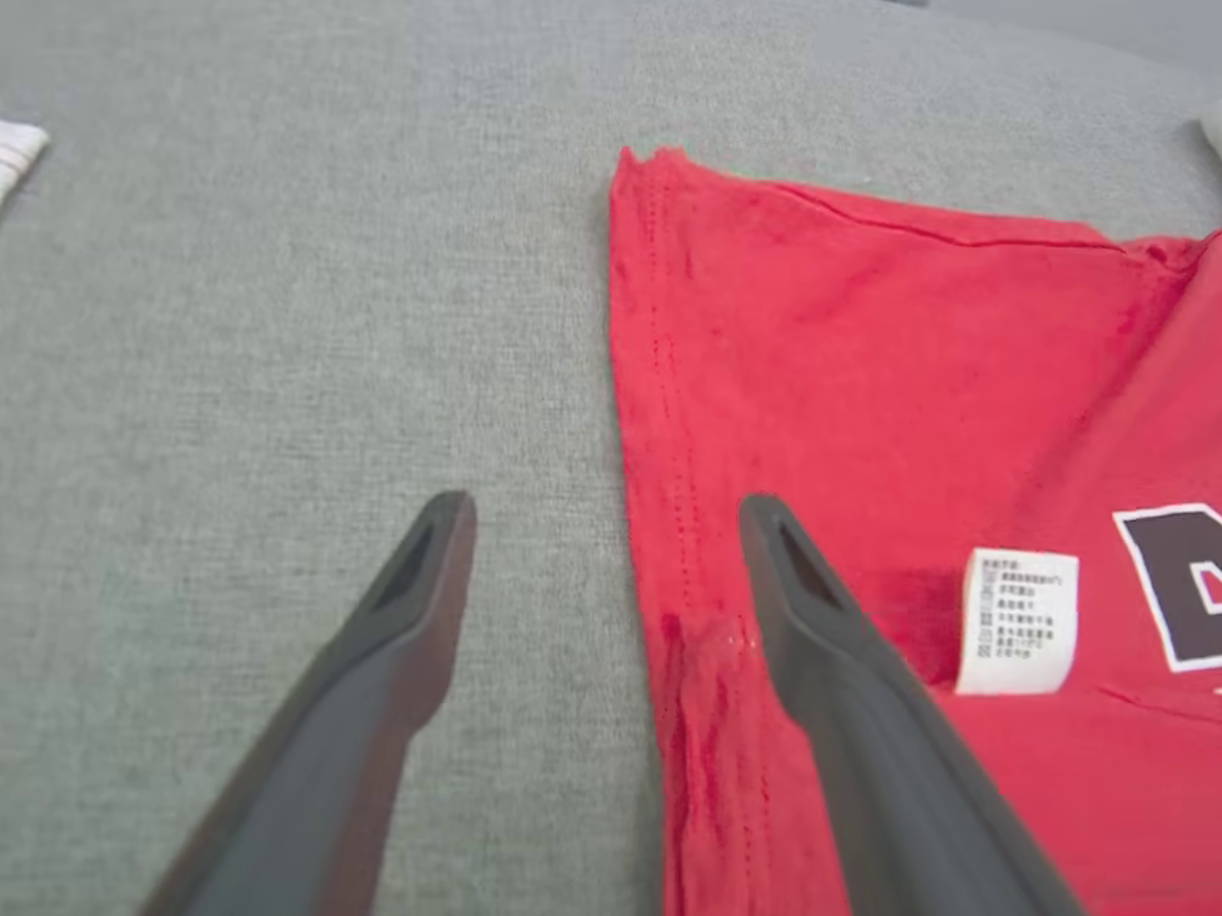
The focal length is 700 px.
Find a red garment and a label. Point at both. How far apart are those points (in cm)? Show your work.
Red garment: at (985, 380), depth ≈ 20.5 cm
Label: at (1016, 580), depth ≈ 15.0 cm
Gap in the image plane ≈ 5.4 cm
Depth gap = 20.5 − 15.0 = 5.5 cm
Total distance = √(gap in the image plane² + depth gap²) = √(5.4² + 5.5²) = 7.7 cm
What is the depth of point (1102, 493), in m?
0.193
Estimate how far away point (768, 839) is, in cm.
13.8
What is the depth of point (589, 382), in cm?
18.4
